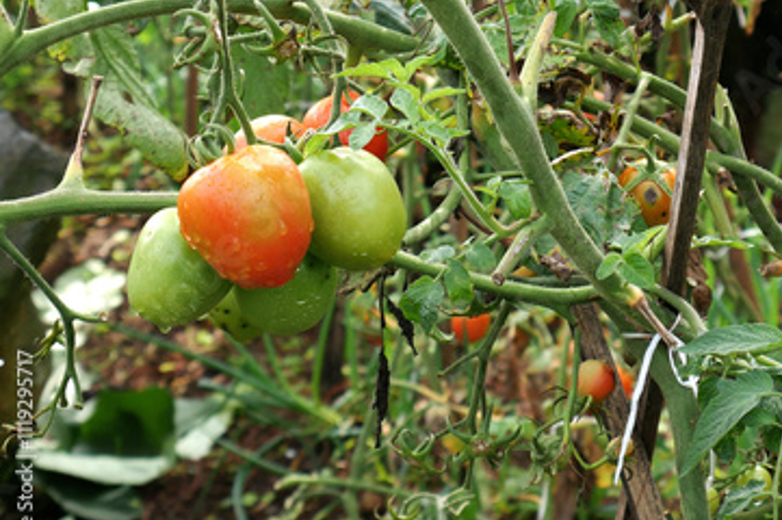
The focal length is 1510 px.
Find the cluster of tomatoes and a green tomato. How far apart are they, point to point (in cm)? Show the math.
Cluster of tomatoes: pixel (267, 235), depth ~ 61.4 cm
Green tomato: pixel (172, 276), depth ~ 63.7 cm
Offset in the image plane ~ 4.7 cm
Depth offset = 63.7 - 61.4 = 2.3 cm
Straight-line distance = sqrt(offset in the image plane**2 + depth offset**2) = sqrt(4.7**2 + 2.3**2) = 5.2 cm
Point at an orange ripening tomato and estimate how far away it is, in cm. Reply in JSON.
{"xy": [248, 215], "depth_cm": 60.9}
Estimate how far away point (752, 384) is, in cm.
65.0
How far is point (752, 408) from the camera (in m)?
0.653
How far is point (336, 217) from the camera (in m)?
0.635
